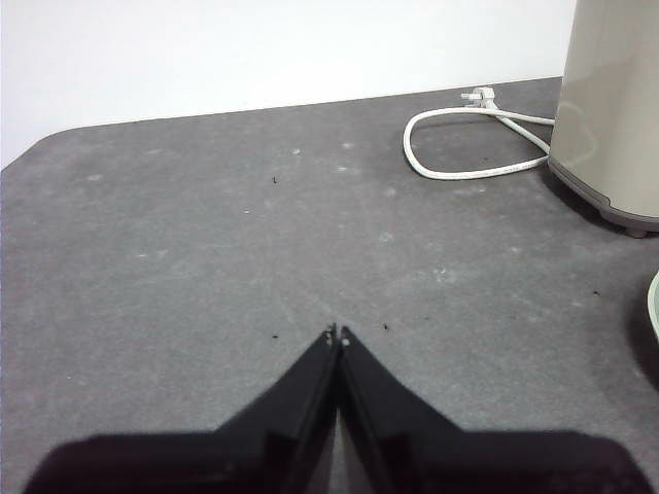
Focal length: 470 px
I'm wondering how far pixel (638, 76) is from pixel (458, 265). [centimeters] around 17.5 cm
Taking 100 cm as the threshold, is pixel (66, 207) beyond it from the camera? no
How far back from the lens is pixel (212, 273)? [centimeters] around 37.0 cm
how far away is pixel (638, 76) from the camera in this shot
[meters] around 0.317 m
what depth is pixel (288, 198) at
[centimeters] around 47.1 cm
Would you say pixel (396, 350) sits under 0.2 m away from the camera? no
